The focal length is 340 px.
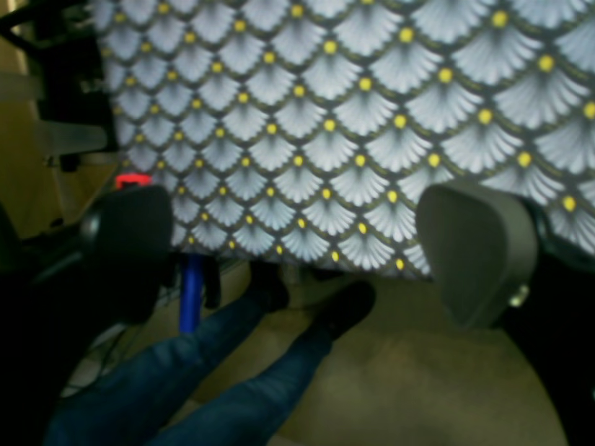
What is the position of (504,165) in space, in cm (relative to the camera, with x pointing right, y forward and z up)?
(9.8, 15.7, 2.7)

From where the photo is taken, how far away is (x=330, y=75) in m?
0.18

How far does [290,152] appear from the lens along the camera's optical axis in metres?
0.21

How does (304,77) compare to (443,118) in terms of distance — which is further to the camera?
(304,77)

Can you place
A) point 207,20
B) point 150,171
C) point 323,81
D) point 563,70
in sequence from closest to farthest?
point 563,70
point 323,81
point 207,20
point 150,171

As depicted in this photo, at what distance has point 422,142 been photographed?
6.75 inches

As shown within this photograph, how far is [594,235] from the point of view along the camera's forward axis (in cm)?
14.7

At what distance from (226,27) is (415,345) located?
0.97 m

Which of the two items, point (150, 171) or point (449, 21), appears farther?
point (150, 171)

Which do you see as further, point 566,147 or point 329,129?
point 329,129

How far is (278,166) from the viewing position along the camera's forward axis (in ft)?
0.70

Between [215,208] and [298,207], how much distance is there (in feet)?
0.22

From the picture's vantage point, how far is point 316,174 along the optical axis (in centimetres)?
20.3

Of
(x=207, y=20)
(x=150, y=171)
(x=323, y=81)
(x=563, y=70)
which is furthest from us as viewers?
(x=150, y=171)

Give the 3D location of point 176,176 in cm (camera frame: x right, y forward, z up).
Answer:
(-9.0, 25.5, 3.5)

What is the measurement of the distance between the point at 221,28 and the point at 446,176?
0.530 feet

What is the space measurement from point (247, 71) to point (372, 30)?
0.08m

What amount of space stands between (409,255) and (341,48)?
0.12 metres

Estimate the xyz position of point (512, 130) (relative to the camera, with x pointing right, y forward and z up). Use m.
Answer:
(0.099, 0.153, 0.043)

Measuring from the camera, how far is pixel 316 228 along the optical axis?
0.21m

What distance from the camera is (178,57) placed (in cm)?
23.0

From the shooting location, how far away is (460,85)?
15.8 cm
